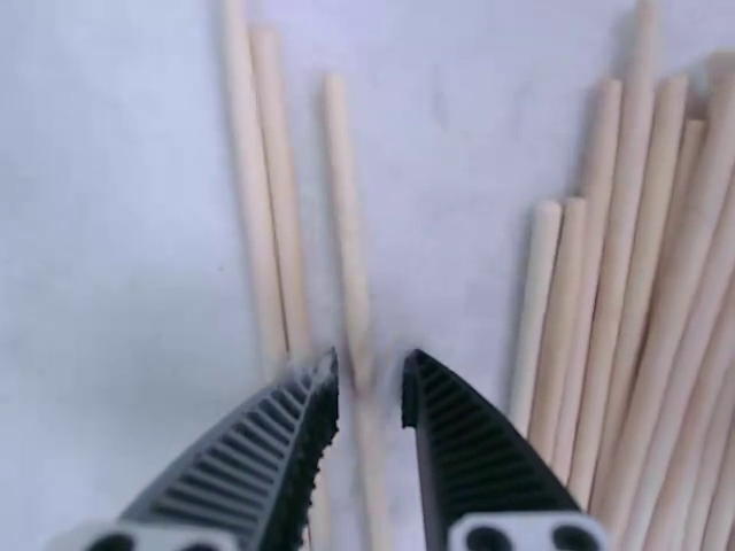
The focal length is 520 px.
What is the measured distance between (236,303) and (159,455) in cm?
5.2

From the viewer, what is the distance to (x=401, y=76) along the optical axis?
0.121 m

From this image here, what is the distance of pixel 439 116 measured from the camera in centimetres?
12.4

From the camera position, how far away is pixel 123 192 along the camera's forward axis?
12.5 cm

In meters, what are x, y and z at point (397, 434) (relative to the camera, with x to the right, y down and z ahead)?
(0.012, 0.048, 0.153)

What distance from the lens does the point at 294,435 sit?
103 millimetres

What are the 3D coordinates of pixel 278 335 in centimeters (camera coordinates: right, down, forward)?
(-2.1, 1.7, 13.7)

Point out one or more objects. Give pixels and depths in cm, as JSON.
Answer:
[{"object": "single chopstick", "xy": [342, 206], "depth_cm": 12.8}]

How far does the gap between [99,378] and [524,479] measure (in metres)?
0.110

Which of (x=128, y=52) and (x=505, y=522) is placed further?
(x=128, y=52)

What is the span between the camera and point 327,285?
139mm

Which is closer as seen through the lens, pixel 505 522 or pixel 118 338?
pixel 505 522

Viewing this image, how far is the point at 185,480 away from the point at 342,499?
0.264 ft

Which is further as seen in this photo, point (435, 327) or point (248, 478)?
point (435, 327)

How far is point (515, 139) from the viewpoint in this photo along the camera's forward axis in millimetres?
127

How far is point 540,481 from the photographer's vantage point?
0.089 meters

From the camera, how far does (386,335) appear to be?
0.145m

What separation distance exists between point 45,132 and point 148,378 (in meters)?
0.066
